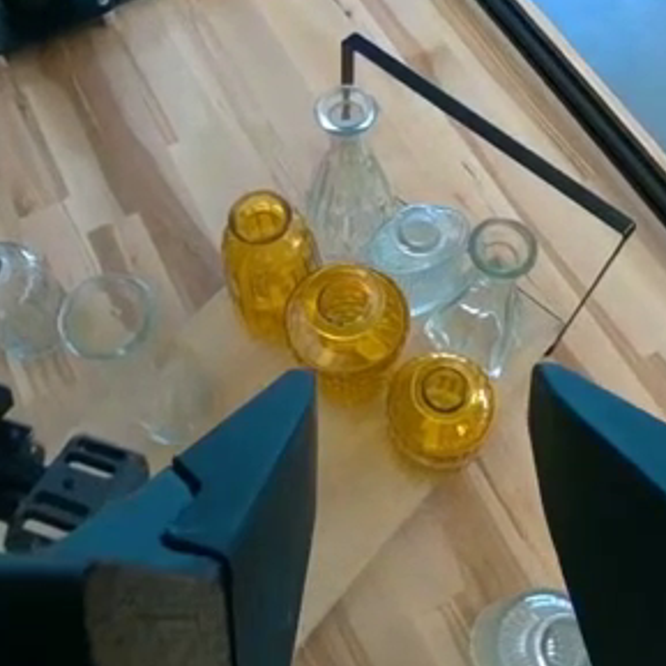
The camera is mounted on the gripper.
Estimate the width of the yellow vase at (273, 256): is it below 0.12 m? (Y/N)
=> Y
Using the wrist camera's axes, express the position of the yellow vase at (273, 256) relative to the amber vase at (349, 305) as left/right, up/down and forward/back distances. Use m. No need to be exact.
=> Left 0.04 m, up 0.03 m, forward 0.01 m
